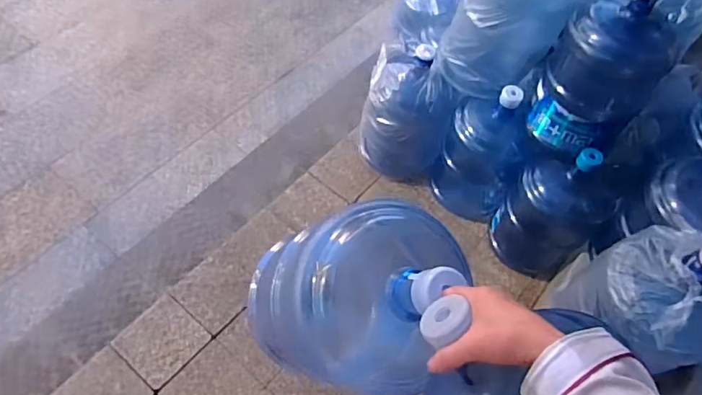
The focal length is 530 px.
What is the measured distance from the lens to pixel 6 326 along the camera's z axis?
5.432ft

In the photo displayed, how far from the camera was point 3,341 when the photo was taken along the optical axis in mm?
1640

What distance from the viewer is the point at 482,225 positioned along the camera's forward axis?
1.722 m

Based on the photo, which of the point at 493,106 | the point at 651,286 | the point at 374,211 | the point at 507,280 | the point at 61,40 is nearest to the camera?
the point at 374,211

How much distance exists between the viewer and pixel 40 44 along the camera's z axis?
232.2cm

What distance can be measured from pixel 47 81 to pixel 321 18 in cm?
122.3

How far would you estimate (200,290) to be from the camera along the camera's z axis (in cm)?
158.2

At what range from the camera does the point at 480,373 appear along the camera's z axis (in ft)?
1.831

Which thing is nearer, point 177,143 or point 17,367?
point 17,367

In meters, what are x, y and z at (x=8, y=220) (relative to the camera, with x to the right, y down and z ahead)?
(-1.193, 0.079, 1.854)

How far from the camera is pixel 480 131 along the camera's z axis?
152.4 centimetres

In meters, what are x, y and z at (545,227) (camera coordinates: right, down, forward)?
(0.565, 0.087, 1.547)

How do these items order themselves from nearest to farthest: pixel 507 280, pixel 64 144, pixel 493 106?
pixel 493 106 < pixel 507 280 < pixel 64 144

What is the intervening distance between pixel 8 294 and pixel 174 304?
0.611 metres

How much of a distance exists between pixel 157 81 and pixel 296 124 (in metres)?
0.645

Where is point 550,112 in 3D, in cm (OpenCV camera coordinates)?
(52.3, -22.3, 139.2)

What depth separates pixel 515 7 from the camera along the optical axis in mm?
1314

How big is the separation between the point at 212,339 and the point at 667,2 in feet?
4.828

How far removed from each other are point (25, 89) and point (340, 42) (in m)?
1.345

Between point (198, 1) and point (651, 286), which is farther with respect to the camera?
point (198, 1)

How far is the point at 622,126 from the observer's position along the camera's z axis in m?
1.433

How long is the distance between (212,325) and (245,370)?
0.163m

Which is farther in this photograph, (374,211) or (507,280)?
(507,280)
